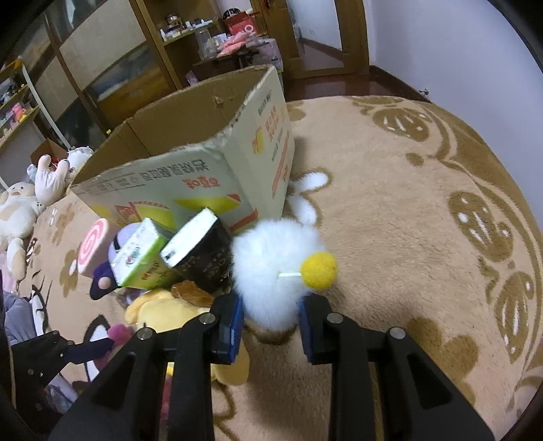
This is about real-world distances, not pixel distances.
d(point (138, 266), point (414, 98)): 67.2 in
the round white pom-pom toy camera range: 3.6 in
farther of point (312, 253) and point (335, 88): Point (335, 88)
